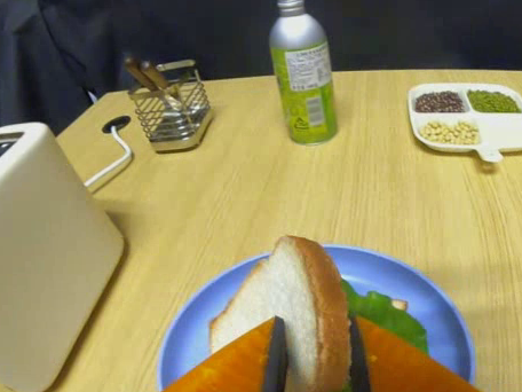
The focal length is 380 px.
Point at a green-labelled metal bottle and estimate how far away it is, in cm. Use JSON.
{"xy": [298, 36], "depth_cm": 37.5}
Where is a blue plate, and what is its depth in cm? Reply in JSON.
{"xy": [374, 273], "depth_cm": 27.1}
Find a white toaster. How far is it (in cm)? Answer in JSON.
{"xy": [23, 267], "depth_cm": 20.1}
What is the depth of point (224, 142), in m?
0.49
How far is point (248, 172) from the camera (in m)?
0.43
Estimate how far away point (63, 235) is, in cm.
24.5
